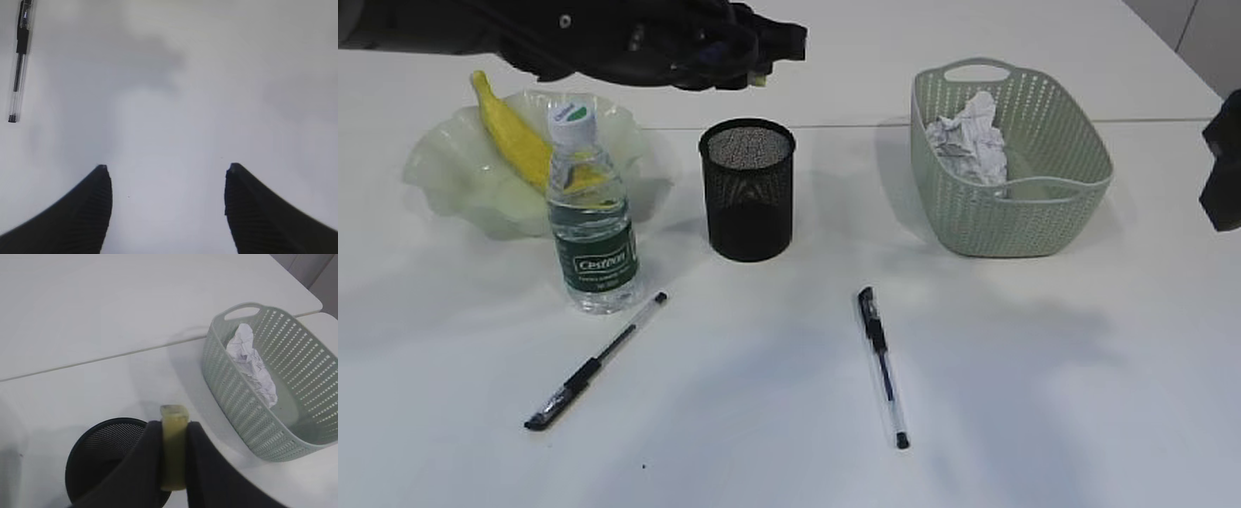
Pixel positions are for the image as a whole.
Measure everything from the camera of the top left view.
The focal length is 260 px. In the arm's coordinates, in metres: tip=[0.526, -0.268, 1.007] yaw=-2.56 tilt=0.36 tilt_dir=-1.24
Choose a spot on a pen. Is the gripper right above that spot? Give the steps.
Pen: at (20, 58)
Spot straight below the gripper: (148, 123)
Offset right in the image ≈ -0.152 m
Offset up in the image ≈ 0.080 m
Image right, in the arm's axes = (cos(yaw), sin(yaw)) = (cos(-2.56), sin(-2.56)) = (-0.836, -0.549)
Image up, in the arm's axes = (-sin(yaw), cos(yaw)) = (0.549, -0.836)
Move = offset right × image right + offset up × image up = -0.152 × (-0.836, -0.549) + 0.080 × (0.549, -0.836) = (0.171, 0.017) m
New position = tip + move = (0.526, -0.268) + (0.171, 0.017) = (0.697, -0.251) m
Distance to move = √(0.171² + 0.017²) = 0.172 m
Lined up (within 0.02 m)? 0.172 ≥ 0.02, so no
